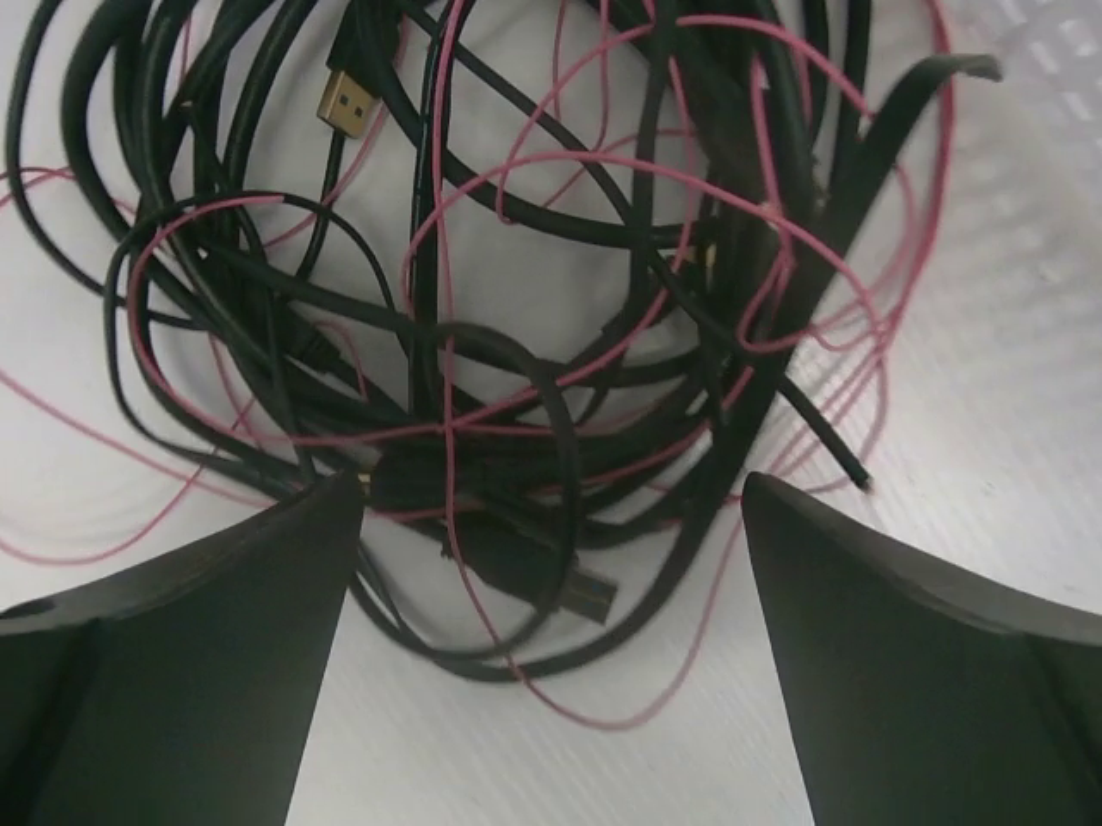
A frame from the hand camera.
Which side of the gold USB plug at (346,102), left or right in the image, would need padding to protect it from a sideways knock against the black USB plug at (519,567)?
Right

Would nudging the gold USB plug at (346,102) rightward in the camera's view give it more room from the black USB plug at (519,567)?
No

